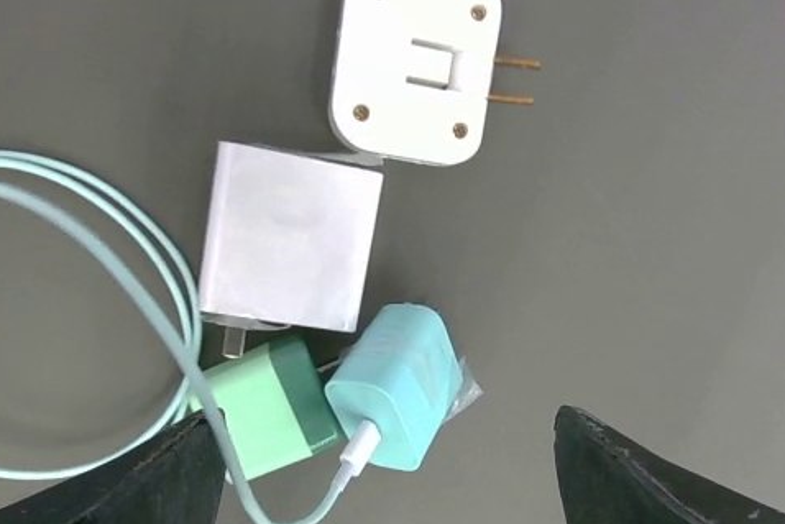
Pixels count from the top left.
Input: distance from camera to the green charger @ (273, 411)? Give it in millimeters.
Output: 223 millimeters
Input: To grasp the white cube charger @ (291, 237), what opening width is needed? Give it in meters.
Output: 0.054 meters
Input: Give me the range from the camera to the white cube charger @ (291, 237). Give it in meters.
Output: 0.211 meters
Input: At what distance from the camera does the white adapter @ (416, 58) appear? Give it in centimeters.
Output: 21.8 centimeters
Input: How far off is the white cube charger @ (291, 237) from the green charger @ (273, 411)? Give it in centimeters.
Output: 6.0 centimeters
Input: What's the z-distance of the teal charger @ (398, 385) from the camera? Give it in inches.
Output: 8.3 inches
